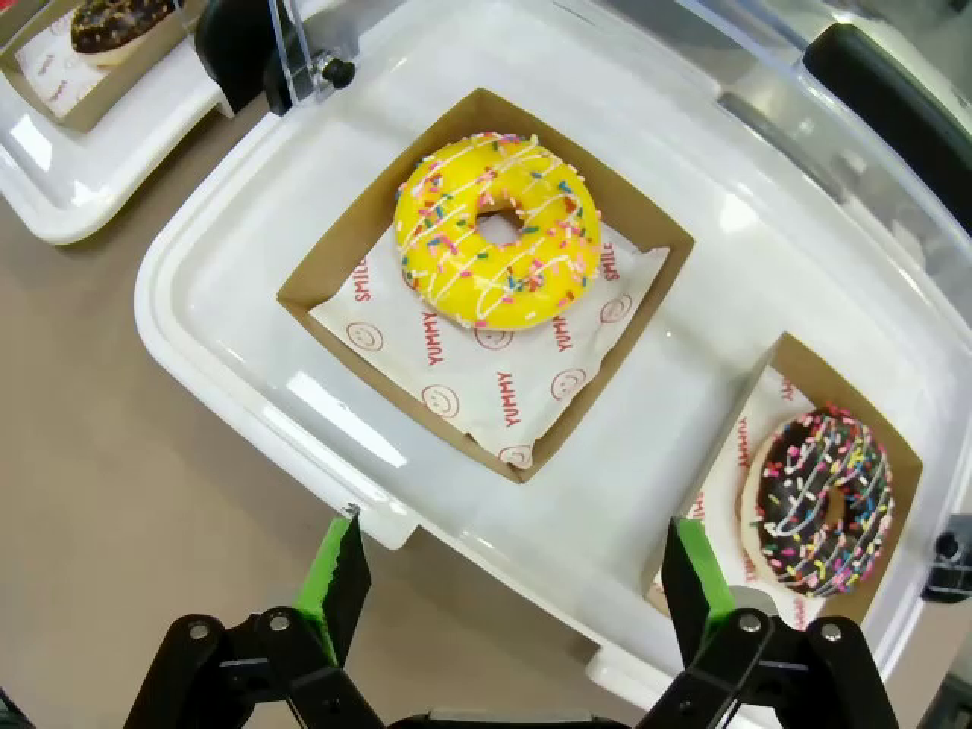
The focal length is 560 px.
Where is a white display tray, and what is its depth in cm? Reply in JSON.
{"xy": [781, 258], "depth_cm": 28.2}
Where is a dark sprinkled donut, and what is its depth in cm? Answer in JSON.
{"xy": [107, 23], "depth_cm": 23.0}
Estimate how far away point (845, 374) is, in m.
0.27
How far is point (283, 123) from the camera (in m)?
0.24
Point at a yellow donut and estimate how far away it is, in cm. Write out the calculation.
Location: (488, 284)
Edges: (397, 230), (599, 230)
Apparent size = 599 - 397 = 202 px
Real size ≈ 8.9 cm
Distance = focal length · real size / apparent size = 560 · 8.9 / 202 = 24.7 cm
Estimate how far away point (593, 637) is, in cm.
22.0
